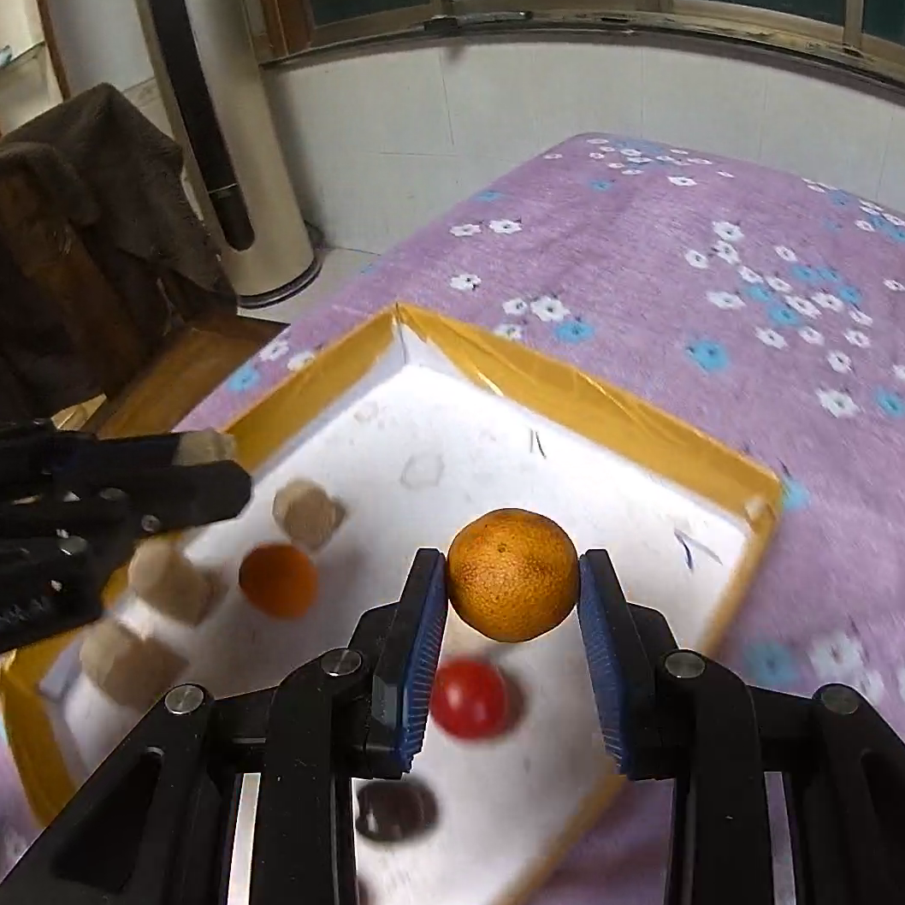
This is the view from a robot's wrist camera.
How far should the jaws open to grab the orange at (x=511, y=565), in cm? about 2.9 cm
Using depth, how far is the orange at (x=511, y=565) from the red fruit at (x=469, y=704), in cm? about 7.9 cm
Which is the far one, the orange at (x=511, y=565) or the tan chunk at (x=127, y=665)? the tan chunk
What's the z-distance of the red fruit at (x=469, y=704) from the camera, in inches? about 6.1 in
